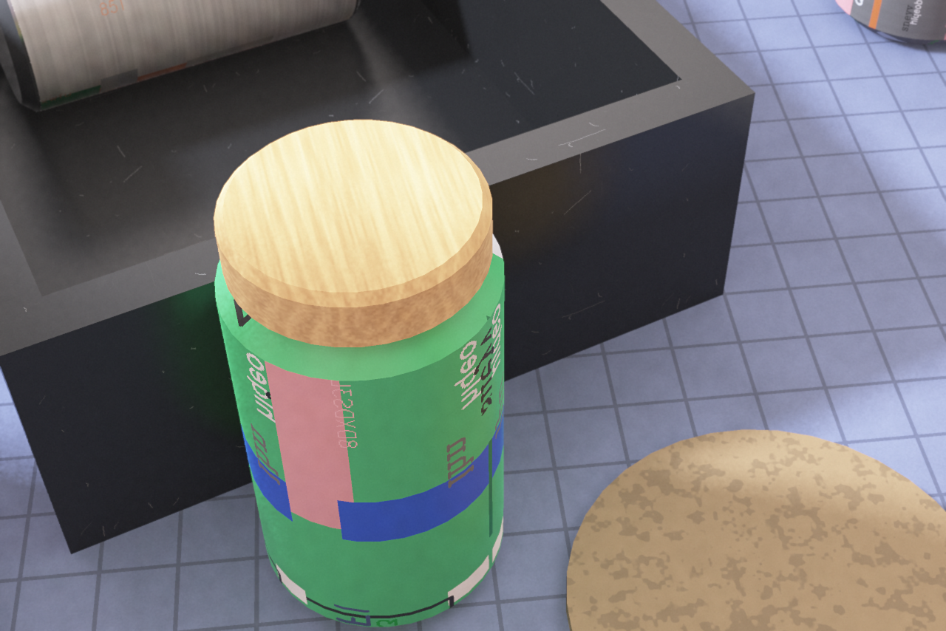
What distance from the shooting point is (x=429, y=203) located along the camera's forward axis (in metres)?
0.285

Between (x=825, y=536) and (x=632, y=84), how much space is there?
0.136 m

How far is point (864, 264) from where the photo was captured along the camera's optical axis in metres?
0.436

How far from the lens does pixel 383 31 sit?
520mm

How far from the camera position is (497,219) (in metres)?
0.359

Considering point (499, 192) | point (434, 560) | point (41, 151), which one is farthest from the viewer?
point (41, 151)

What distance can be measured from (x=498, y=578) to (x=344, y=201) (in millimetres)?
120

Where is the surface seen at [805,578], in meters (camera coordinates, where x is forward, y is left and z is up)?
(0.353, -0.082, -0.065)

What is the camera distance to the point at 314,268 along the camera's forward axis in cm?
27.2

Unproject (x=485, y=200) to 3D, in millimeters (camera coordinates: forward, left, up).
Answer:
(286, -2, 23)

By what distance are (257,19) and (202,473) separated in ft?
0.587

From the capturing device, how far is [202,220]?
1.475 feet

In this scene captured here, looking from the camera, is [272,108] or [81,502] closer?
[81,502]

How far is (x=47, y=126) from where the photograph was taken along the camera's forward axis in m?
0.484

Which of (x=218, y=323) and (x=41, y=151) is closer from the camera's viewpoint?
(x=218, y=323)

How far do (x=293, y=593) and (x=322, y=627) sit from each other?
0.011 metres

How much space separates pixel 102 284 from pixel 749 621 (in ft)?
0.567

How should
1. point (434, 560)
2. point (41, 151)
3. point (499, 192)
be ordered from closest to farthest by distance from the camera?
point (434, 560)
point (499, 192)
point (41, 151)

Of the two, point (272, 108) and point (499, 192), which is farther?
point (272, 108)

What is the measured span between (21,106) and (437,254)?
0.885 ft

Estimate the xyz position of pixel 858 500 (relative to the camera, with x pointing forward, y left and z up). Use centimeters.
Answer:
(37.0, -10.0, -4.8)

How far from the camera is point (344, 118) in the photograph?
485 millimetres

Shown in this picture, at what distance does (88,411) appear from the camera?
33.6 centimetres
